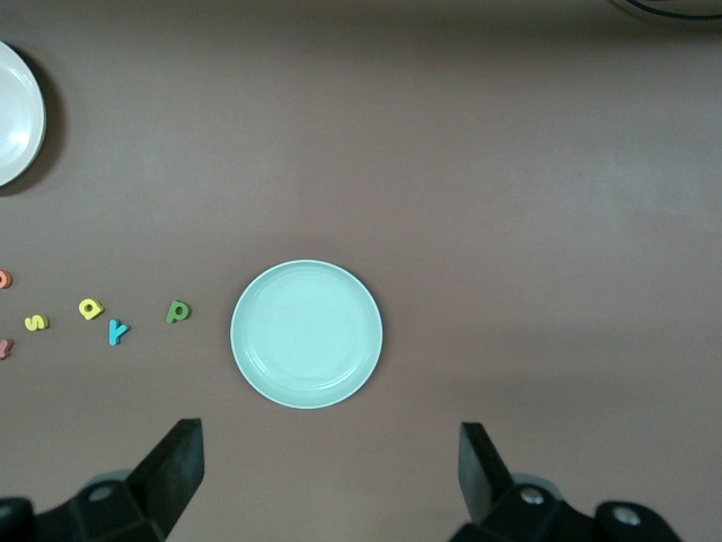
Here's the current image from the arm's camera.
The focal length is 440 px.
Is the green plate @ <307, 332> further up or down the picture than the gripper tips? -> up
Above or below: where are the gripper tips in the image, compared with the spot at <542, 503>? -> above
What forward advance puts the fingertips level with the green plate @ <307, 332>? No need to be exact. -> 43 cm
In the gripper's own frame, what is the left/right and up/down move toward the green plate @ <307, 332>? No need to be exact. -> left by 6 cm and down by 7 cm
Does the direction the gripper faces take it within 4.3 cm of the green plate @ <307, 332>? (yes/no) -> no
